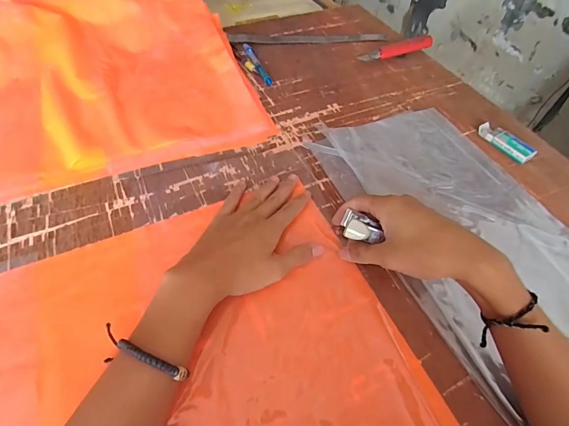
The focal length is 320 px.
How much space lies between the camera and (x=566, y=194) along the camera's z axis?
423mm

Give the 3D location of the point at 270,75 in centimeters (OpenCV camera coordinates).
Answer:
(-2.4, -23.2, 54.2)

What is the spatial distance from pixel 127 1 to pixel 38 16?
5.61 inches

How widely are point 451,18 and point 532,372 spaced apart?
1.110 metres

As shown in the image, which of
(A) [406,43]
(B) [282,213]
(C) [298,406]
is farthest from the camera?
(A) [406,43]

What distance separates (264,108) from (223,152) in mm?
108

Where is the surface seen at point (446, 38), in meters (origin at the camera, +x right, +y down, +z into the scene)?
(0.524, -0.565, 1.041)

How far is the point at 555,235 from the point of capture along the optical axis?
0.368 metres

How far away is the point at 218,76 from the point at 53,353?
43.2 cm

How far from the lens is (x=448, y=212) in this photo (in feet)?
1.258

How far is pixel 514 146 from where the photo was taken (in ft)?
1.473

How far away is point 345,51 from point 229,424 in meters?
0.600

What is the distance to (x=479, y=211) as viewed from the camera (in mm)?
388

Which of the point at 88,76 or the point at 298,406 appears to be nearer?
the point at 298,406

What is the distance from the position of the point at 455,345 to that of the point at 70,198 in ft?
1.429

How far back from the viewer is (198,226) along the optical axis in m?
0.359

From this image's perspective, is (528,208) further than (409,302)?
Yes

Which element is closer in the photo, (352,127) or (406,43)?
(352,127)

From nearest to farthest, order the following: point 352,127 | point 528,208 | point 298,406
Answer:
point 298,406 → point 528,208 → point 352,127

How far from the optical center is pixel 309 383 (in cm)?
27.3

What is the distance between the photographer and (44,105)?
0.454 metres

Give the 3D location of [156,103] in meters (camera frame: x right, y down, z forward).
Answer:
(-0.190, -0.161, 0.475)

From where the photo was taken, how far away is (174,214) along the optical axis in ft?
1.202
